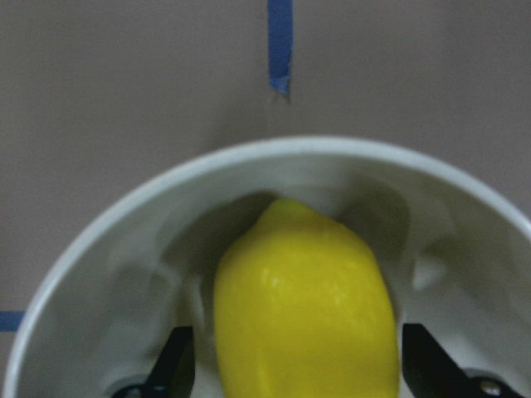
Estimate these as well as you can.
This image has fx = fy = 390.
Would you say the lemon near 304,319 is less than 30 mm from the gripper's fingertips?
No.
